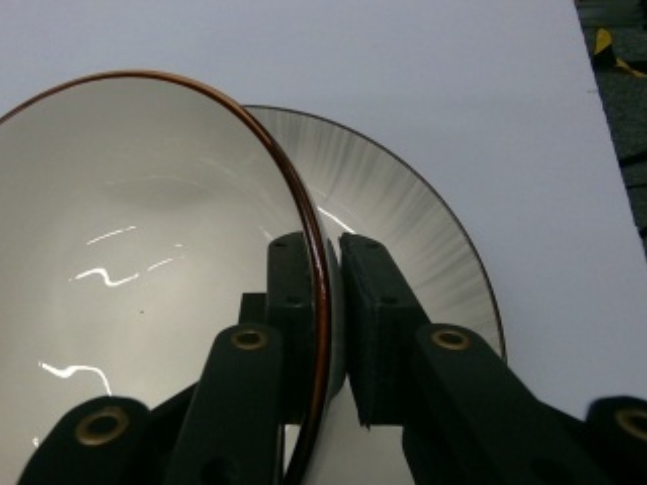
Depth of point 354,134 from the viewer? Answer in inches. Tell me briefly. About 6.4 in.
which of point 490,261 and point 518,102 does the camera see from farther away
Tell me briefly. Point 518,102, it's more distant.
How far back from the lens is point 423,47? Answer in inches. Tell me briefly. 8.7 in from the camera.
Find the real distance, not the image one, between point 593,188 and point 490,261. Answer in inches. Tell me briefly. About 2.1 in.
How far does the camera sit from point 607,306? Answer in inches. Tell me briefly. It's 6.4 in away.
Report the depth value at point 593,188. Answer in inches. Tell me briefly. It's 7.2 in away.
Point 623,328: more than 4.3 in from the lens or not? yep
